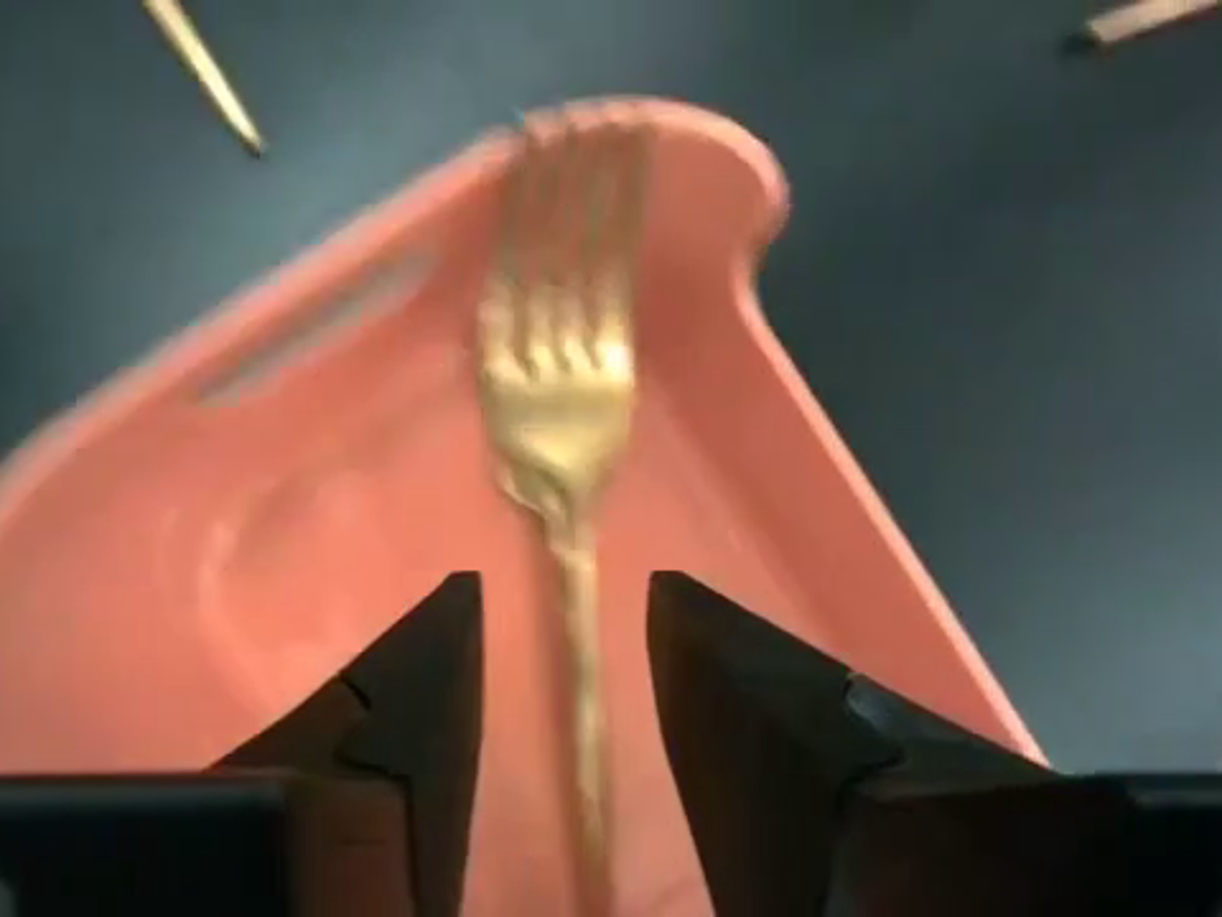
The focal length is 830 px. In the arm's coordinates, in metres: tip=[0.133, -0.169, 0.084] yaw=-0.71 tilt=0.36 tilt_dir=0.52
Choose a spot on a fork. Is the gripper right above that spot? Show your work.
Fork: pixel (553, 327)
Where the gripper would land: (493, 547)
Offset right in the picture ≈ 0.008 m
Offset up in the picture ≈ 0.045 m
Picture right, in the arm's axes = (cos(yaw), sin(yaw)) = (cos(-0.71), sin(-0.71)) = (0.758, -0.652)
Picture up, in the arm's axes = (-sin(yaw), cos(yaw)) = (0.652, 0.758)
Move = offset right × picture right + offset up × picture up = 0.008 × (0.758, -0.652) + 0.045 × (0.652, 0.758) = (0.035, 0.029) m
New position = tip + move = (0.133, -0.169) + (0.035, 0.029) = (0.168, -0.140) m
Length of the move = √(0.035² + 0.029²) = 0.045 m
Lined up (within 0.02 m)? 0.045 ≥ 0.02, so no
